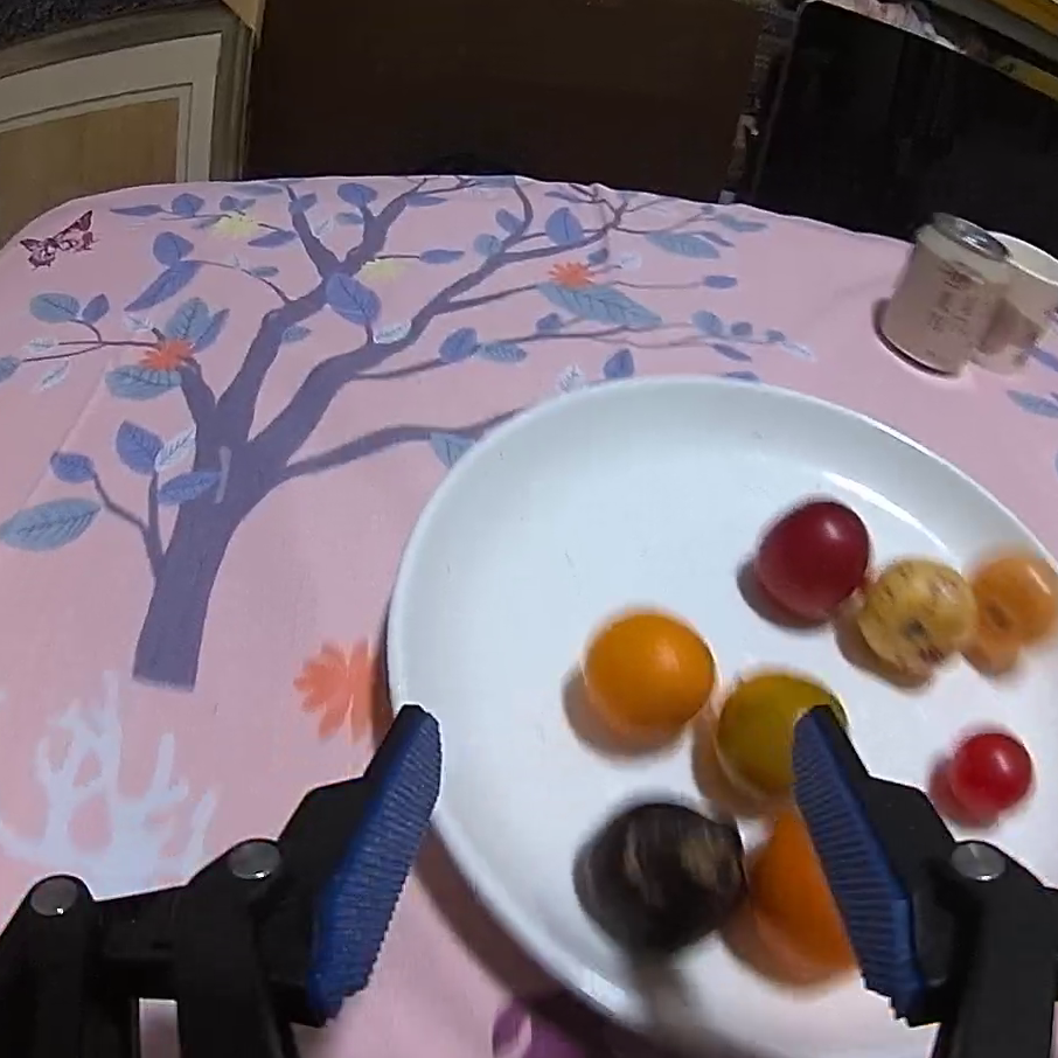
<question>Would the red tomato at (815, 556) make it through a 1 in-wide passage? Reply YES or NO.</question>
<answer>NO.</answer>
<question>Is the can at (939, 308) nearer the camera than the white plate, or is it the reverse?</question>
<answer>The white plate.</answer>
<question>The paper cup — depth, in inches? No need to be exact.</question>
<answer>15 in.</answer>
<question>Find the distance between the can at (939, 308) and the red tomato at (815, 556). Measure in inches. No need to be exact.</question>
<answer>10 in.</answer>
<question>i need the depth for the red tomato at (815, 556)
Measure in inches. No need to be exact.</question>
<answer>9 in.</answer>
